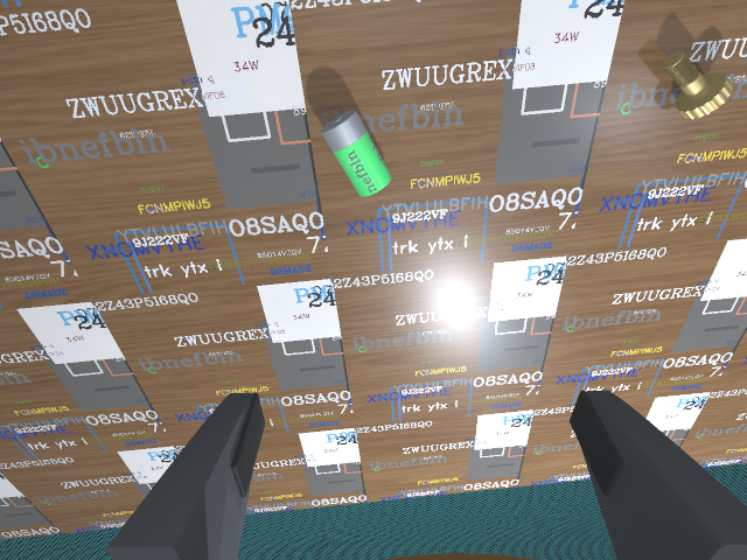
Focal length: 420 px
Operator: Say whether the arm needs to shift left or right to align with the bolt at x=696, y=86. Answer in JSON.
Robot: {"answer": "right"}
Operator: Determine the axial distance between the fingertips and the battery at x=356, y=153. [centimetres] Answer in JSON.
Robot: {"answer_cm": 19.1}
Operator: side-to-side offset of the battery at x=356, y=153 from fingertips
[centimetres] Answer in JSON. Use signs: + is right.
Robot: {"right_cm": -2.3}
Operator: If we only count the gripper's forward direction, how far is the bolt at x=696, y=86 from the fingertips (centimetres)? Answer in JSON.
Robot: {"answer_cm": 21.0}
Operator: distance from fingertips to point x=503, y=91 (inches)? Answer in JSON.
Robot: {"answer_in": 9.4}
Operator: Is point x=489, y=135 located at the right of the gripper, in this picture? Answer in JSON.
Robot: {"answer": true}
